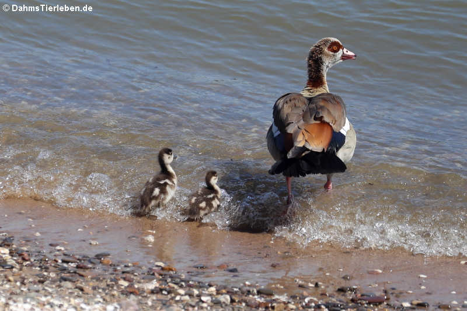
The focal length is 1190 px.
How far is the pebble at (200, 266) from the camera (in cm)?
1123.4
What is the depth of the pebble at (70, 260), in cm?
1075.0
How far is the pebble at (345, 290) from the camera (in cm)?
1043.7
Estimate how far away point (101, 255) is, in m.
11.328
